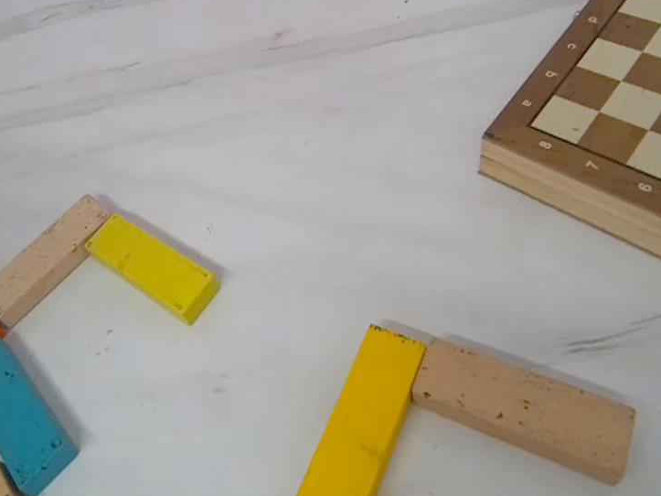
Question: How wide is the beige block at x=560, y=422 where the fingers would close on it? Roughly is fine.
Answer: About 3 cm across.

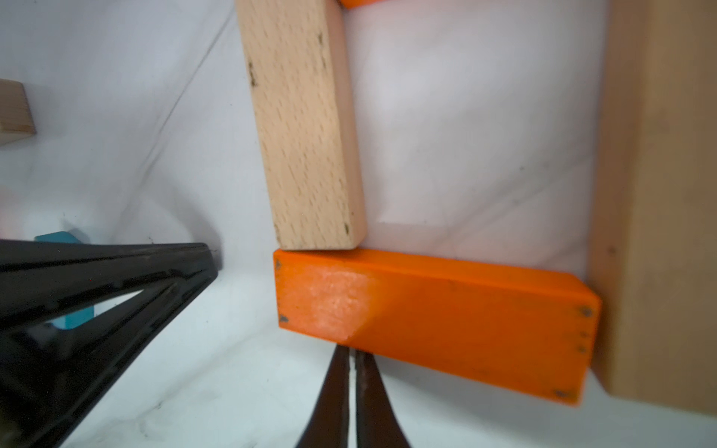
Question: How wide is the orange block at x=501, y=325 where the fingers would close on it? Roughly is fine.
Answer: About 3 cm across.

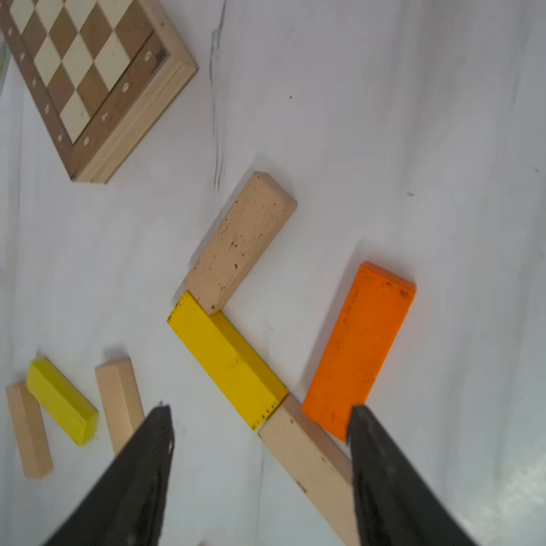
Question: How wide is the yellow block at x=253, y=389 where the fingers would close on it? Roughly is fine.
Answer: About 3 cm across.

